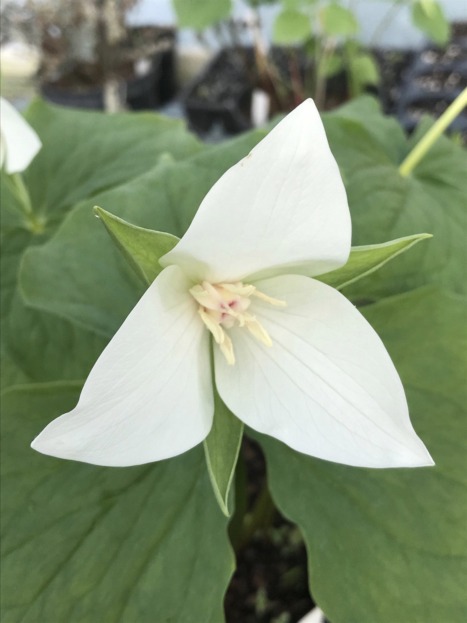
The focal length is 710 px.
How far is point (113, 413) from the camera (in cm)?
13.6
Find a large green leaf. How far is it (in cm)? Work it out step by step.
Position in the image: (99, 255)
Opposite edges: (37, 307), (256, 131)
Span in pixels = sqrt((256 - 37)**2 + (307 - 131)**2) = 281 px
Actual span ~ 7.9 cm
Depth = focal length * actual span / span in pixels = 710 * 7.9 / 281 = 20.0 cm
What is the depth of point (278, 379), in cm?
16.1
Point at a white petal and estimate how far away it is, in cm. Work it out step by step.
Position in the image: (319, 379)
Opposite edges: (248, 310), (420, 465)
Span in pixels = sqrt((420 - 248)**2 + (465 - 310)**2) = 232 px
Actual span ~ 5.1 cm
Depth = focal length * actual span / span in pixels = 710 * 5.1 / 232 = 15.6 cm
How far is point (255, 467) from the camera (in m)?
0.298
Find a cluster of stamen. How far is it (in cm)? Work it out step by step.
Position in the image: (229, 312)
Opposite edges: (195, 286), (271, 344)
Span in pixels = sqrt((271 - 195)**2 + (344 - 286)**2) = 96 px
Actual span ~ 2.2 cm
Depth = focal length * actual span / span in pixels = 710 * 2.2 / 96 = 16.3 cm
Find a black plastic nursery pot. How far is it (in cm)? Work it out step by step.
Position in the image: (233, 89)
Opposite edges: (187, 118), (295, 50)
Span in pixels = sqrt((295 - 187)**2 + (118 - 50)**2) = 128 px
Actual span ~ 10.4 cm
Depth = focal length * actual span / span in pixels = 710 * 10.4 / 128 = 57.7 cm
